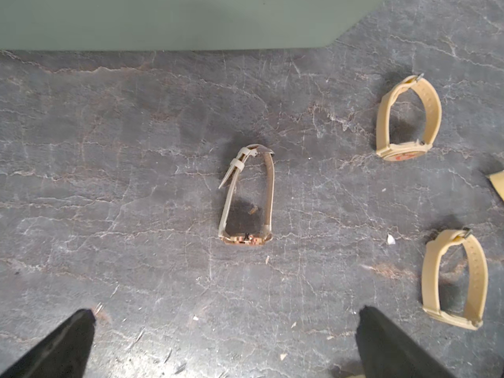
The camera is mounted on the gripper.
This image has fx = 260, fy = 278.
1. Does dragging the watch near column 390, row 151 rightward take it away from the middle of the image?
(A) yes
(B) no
A
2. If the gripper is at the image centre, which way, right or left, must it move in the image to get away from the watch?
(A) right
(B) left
B
